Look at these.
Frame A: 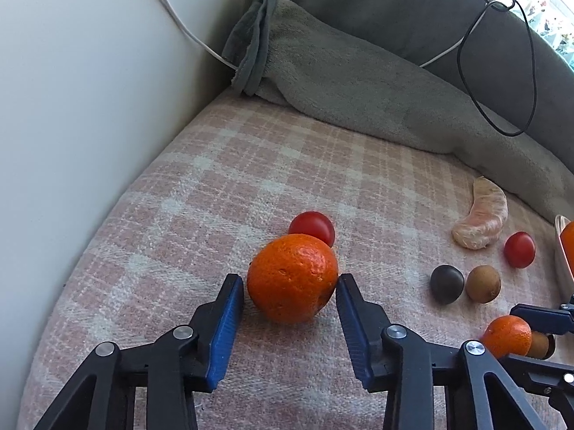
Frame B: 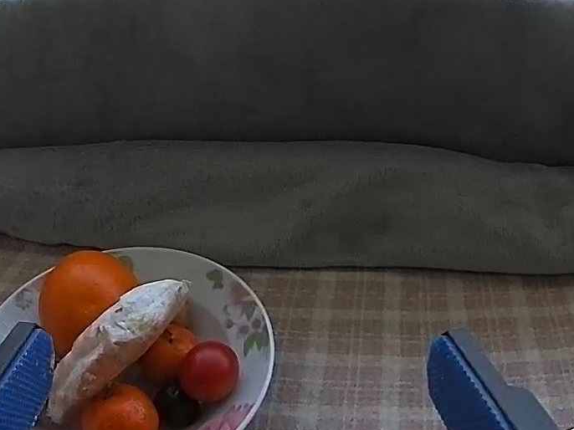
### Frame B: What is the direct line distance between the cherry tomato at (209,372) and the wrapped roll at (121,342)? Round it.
That's roughly 5cm.

